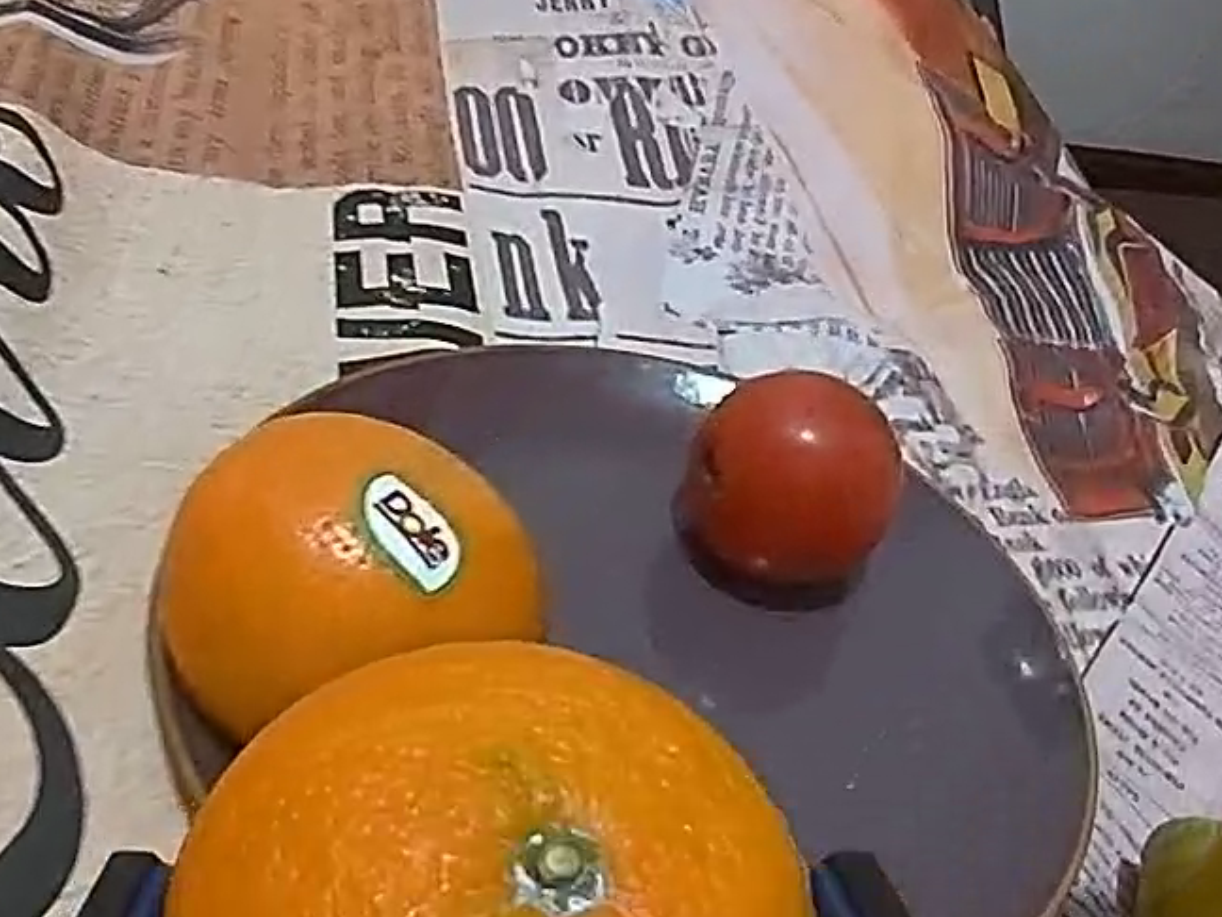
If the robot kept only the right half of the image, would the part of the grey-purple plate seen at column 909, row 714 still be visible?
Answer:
Yes.
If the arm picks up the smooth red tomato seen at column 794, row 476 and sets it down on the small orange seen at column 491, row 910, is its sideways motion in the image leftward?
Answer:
Yes.
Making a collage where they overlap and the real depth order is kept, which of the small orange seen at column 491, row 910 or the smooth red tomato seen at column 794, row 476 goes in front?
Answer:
The small orange.
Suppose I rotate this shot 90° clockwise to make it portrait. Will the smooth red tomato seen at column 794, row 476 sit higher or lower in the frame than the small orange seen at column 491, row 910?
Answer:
Lower.
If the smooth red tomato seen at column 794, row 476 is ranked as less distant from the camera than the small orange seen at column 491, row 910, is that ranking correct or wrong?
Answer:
Wrong.
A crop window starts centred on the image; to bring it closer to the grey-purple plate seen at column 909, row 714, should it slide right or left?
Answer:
Right.
